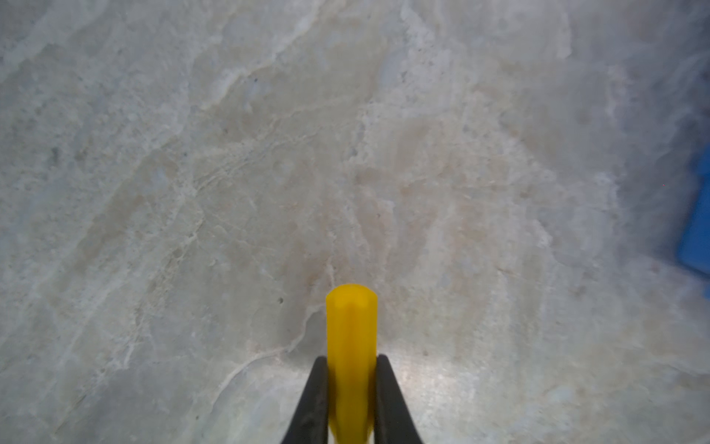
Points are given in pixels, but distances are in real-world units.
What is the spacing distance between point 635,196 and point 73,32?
28.5 cm

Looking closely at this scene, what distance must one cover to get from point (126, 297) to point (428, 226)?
15.0cm

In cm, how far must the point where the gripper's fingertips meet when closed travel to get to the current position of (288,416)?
5.7

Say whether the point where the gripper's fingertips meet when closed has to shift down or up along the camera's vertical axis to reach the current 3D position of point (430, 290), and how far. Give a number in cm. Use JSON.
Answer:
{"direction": "up", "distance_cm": 2.0}

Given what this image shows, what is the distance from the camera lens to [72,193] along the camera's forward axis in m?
0.116

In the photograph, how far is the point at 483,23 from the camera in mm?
123

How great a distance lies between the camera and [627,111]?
5.06 inches

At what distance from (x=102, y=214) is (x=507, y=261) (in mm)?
199

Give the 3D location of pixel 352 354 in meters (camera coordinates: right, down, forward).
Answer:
(0.001, 0.039, 0.081)

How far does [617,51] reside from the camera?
12.7cm

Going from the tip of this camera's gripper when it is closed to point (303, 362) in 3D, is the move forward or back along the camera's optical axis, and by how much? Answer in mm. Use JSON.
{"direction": "forward", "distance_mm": 30}

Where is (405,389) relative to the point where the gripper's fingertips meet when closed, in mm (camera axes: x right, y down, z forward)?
(29, 27, 33)

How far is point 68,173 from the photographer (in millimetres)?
115

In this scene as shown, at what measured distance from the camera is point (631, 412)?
0.440 ft

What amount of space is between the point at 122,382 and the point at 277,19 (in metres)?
0.179

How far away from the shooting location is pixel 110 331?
0.389 ft

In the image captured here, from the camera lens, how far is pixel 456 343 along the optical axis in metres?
0.128

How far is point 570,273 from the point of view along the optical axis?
0.130 metres

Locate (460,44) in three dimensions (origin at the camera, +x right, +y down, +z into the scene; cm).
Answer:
(5.5, -8.4, 12.3)

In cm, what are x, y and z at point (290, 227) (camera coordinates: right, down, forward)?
(-2.9, 0.1, 12.2)

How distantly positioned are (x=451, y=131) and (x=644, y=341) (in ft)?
0.487

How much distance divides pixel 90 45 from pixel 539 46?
0.706ft
